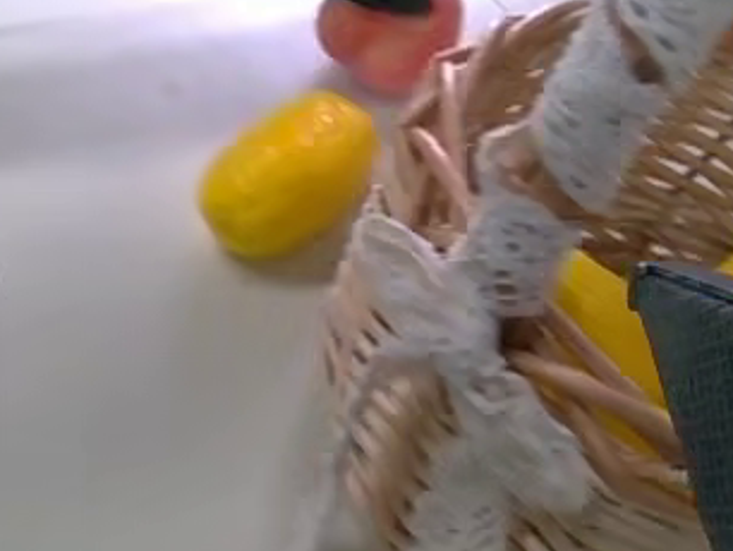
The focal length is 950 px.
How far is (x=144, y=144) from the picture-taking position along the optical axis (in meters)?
0.360

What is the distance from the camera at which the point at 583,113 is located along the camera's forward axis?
0.154m

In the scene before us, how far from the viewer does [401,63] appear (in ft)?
1.311

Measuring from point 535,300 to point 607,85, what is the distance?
0.043 m

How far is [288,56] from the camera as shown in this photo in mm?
423

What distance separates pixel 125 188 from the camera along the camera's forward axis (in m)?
0.341

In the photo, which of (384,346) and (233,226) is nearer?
(384,346)

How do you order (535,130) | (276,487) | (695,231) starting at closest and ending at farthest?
(535,130)
(276,487)
(695,231)

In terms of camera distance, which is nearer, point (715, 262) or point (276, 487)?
point (276, 487)

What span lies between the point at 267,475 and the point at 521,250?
126mm

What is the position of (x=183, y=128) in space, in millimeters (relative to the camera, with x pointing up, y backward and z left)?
(59, -372, 73)

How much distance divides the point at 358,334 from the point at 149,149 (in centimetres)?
15.5

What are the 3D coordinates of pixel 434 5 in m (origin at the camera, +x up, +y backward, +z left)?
(0.111, -0.396, -0.027)

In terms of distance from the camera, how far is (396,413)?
0.708ft

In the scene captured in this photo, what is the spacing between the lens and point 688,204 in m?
0.341

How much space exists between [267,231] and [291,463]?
81 mm

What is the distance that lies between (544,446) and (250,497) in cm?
10.9

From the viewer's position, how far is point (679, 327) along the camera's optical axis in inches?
3.89

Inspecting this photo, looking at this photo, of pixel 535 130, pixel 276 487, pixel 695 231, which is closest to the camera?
pixel 535 130

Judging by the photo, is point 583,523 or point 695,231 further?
point 695,231

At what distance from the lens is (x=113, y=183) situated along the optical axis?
341 millimetres

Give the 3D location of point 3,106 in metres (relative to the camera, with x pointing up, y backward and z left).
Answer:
(0.067, -0.359, 0.143)

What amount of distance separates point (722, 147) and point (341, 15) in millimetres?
155
